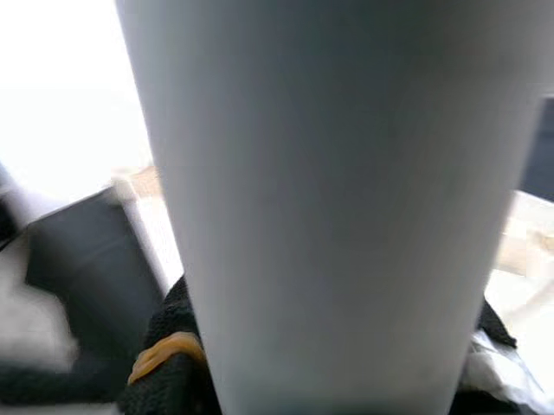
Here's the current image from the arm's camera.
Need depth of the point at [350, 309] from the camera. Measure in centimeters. Close to 5.7 centimeters.
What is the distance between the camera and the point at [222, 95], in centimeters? Close to 5.0 centimeters.
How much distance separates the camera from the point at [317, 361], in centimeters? Maybe 6.3 centimeters.
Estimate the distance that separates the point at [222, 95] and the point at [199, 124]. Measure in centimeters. About 0.6 centimeters apart.
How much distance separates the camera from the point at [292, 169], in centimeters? That's 5.1 centimeters.
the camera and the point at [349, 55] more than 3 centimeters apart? yes
